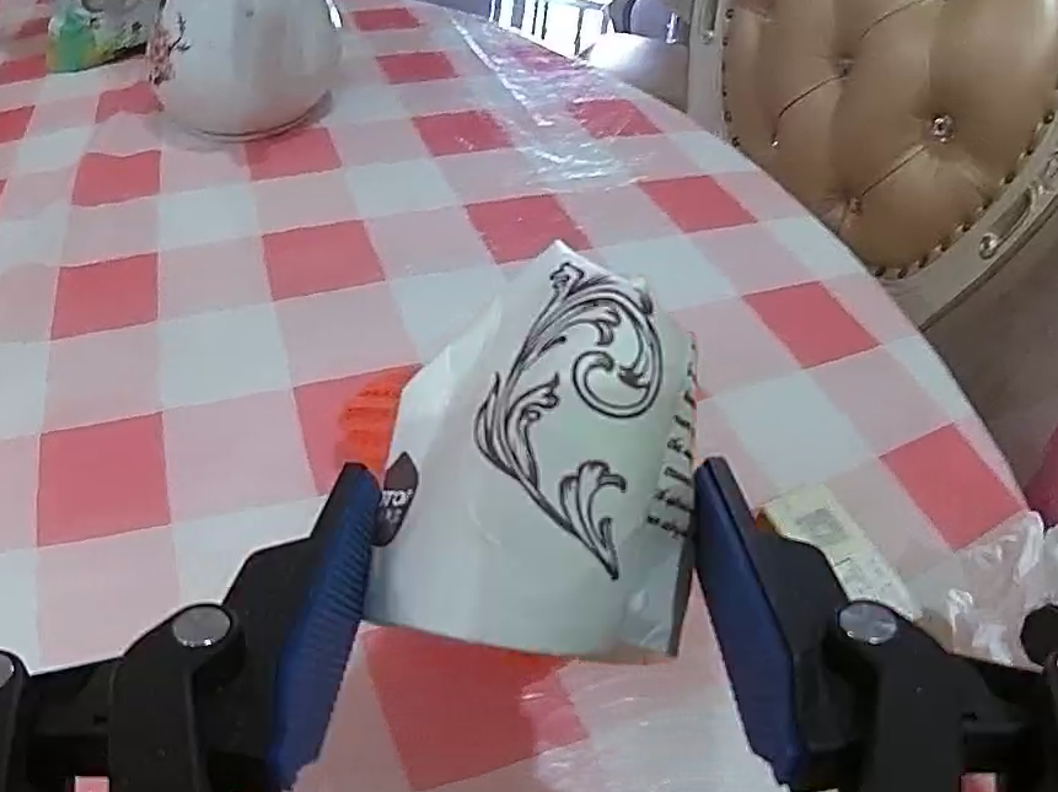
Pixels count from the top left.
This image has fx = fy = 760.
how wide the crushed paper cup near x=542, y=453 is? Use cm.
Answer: approx. 4.7 cm
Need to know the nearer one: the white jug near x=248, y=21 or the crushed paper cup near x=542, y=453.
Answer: the crushed paper cup
